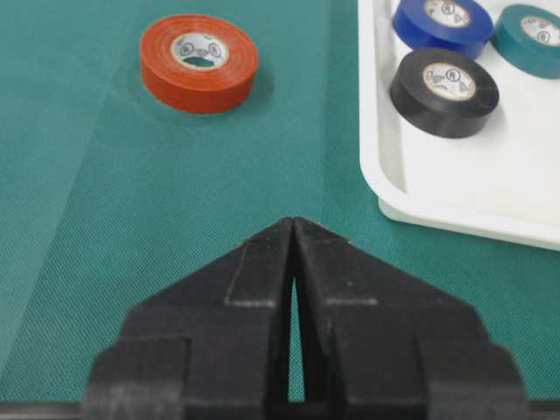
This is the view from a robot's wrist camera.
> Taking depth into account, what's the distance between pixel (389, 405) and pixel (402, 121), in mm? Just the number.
302
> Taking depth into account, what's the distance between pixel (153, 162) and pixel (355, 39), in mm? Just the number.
177
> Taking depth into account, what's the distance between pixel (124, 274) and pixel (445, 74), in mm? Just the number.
231
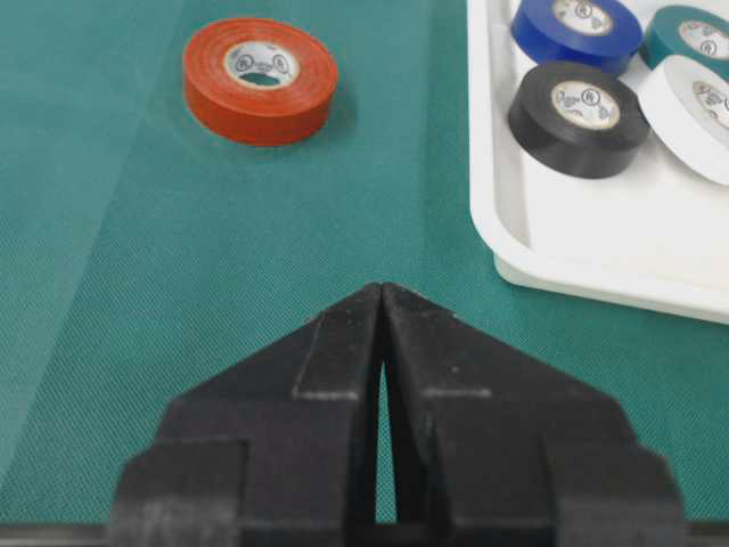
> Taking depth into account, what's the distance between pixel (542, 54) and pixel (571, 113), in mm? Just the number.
55
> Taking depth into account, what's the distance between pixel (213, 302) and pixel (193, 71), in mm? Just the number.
115
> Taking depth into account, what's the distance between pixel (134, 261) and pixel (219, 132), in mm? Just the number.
79
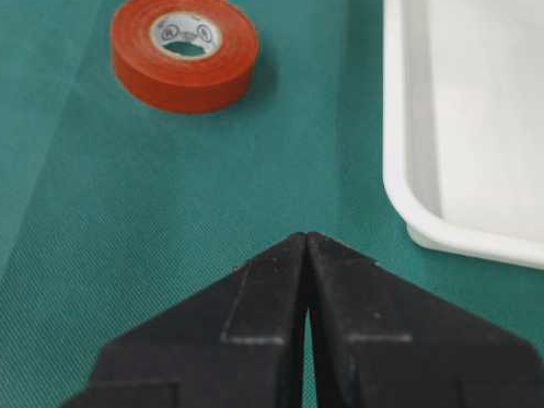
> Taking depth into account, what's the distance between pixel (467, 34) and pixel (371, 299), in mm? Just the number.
360
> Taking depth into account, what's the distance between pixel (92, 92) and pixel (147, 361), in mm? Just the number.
283
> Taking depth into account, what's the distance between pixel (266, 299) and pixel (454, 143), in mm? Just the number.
282
